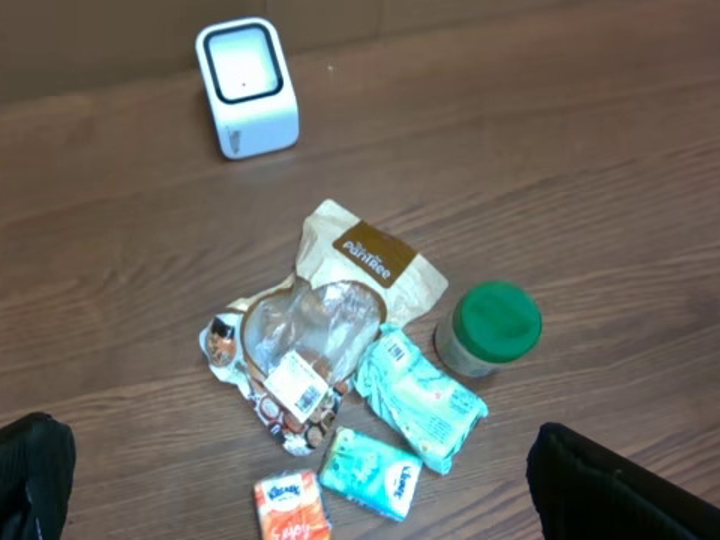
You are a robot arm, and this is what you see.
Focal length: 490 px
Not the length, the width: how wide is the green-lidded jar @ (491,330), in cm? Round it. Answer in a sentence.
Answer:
The width of the green-lidded jar @ (491,330) is 6 cm.
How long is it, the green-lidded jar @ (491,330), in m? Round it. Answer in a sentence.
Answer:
The overall length of the green-lidded jar @ (491,330) works out to 0.09 m.
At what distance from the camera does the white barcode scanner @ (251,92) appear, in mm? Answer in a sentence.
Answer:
The distance between the lens and the white barcode scanner @ (251,92) is 510 mm.
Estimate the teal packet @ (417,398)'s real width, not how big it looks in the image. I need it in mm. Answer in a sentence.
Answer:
The teal packet @ (417,398) is approximately 67 mm in width.
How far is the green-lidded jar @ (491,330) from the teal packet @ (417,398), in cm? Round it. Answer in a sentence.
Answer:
The estimated distance from the teal packet @ (417,398) to the green-lidded jar @ (491,330) is 9 cm.
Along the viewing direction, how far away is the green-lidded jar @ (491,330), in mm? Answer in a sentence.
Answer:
The green-lidded jar @ (491,330) is at a depth of 391 mm.
